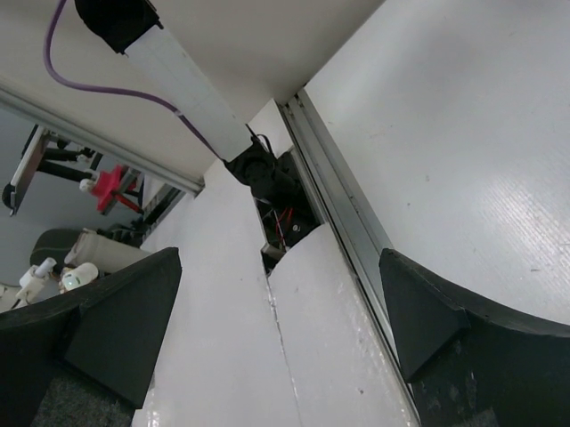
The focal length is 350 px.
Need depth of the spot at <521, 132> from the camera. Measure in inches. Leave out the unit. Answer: 15.1
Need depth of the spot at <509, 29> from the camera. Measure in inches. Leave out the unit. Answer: 17.5
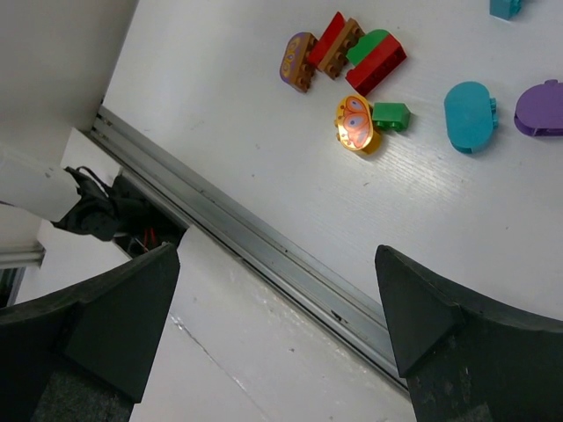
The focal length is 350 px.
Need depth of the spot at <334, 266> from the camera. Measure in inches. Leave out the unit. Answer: 16.2
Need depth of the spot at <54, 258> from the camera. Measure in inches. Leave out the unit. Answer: 28.8
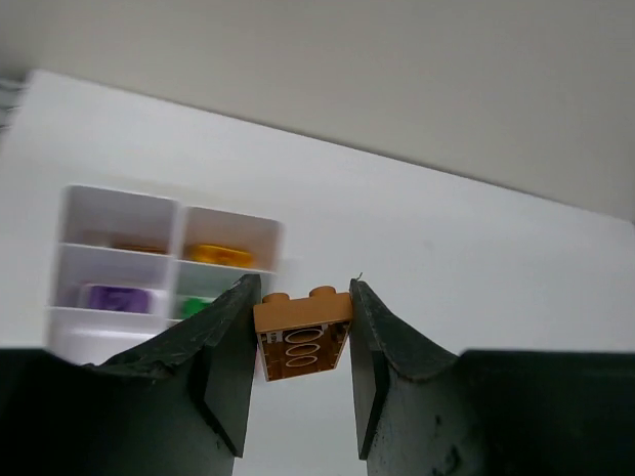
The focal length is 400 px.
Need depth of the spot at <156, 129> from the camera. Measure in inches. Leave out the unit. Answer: 21.3
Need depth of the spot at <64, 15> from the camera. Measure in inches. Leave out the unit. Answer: 17.8
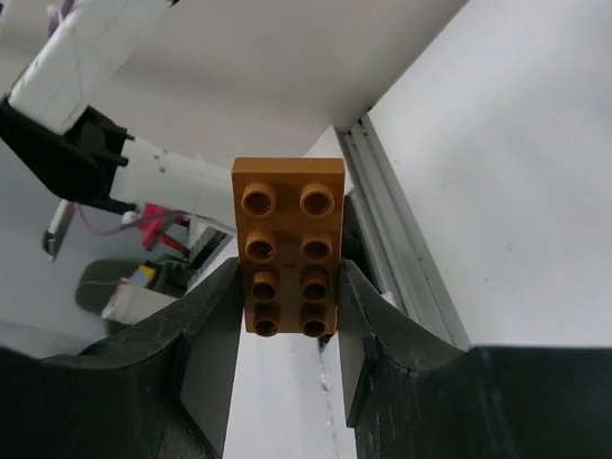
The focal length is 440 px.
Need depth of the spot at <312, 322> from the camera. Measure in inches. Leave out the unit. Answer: 6.0
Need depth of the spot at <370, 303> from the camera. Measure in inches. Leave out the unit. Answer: 4.0
